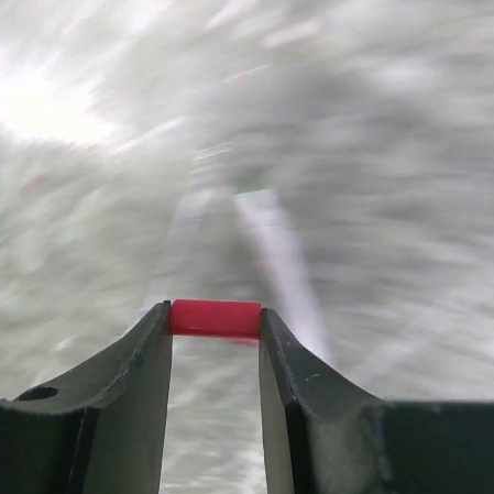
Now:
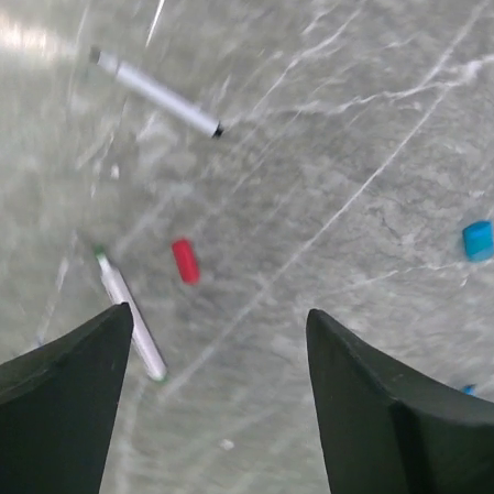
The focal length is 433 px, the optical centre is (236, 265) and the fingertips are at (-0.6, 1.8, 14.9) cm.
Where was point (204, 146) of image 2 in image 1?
out of view
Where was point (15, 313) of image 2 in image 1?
[120, 266]
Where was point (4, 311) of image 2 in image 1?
[105, 264]
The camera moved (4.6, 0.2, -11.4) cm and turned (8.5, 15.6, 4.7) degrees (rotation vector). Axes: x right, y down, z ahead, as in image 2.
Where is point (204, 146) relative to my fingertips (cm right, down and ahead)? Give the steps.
In image 1: out of view, so can't triangulate
Depth ≈ 28.2 cm
Right of the camera = (x - centre x) * depth / focal length = (204 - 236) * 28.2 / 433 = -2.1 cm
Down from the camera = (y - centre y) * depth / focal length = (146 - 265) * 28.2 / 433 = -7.8 cm
Offset = (right, down, depth) - fingertips = (-2.1, -7.8, 28.2) - (-0.6, 1.8, 14.9) = (-1.5, -9.6, 13.3) cm
Is that point where the fingertips would close? no
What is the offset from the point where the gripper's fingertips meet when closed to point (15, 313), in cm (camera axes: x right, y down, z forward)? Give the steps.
In image 1: (120, 266)
Lens distortion: small
With the camera's turn undone = (120, 266) rotated by (-8.5, -15.6, -4.7) degrees = (-20, 351)
Shift in y = 351 - 313 = 38 px
Pixels from centre = 351 - 265 = 86 px
Depth = (focal length * move down - pixels from centre * move ahead) / shift = (433 * 0.2 - 86 * (-11.4)) / 38 = (86.6 - (-980.4)) / 38 = 1067 / 38 = 28.1 cm
Right of the camera = (x - centre x) * depth / focal length = (15 - 236) * 28.1 / 433 = -14.3 cm
Down from the camera = (y - centre y) * depth / focal length = (313 - 265) * 28.1 / 433 = 3.1 cm
Offset = (right, down, depth) - fingertips = (-14.3, 3.1, 28.1) - (-0.6, 1.8, 14.9) = (-13.7, 1.3, 13.2) cm
Is that point where the fingertips would close? no
